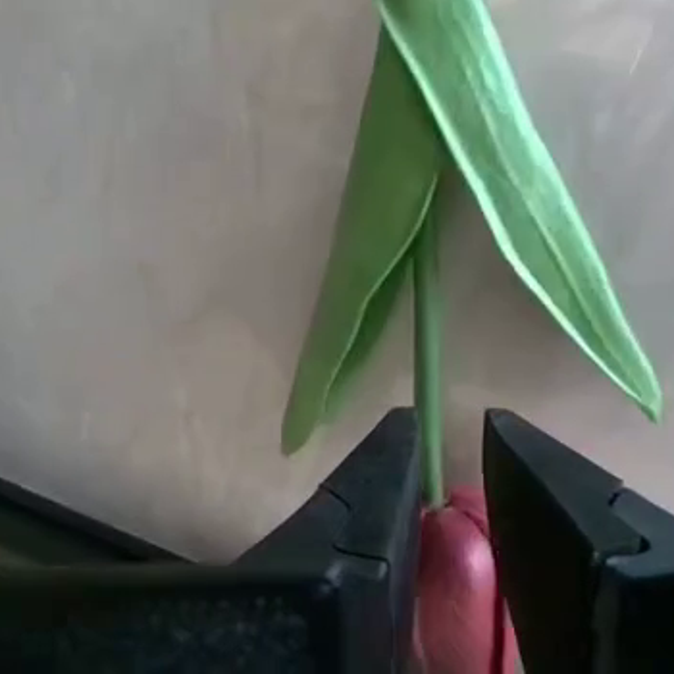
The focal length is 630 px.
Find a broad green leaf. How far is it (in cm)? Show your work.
Pixel: (436, 18)
Edge pixels: (486, 215), (562, 177)
Span in the image = √((562 - 486)² + (215 - 177)²) = 85 px
Real span ≈ 1.4 cm
Depth = focal length × real span / span in the image = 630 × 1.4 / 85 = 10.4 cm
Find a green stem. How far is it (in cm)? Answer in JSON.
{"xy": [426, 291], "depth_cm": 12.2}
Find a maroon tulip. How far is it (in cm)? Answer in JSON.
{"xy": [465, 634], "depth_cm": 11.1}
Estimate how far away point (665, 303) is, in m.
0.119
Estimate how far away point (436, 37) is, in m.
0.100
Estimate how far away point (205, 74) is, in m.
0.121
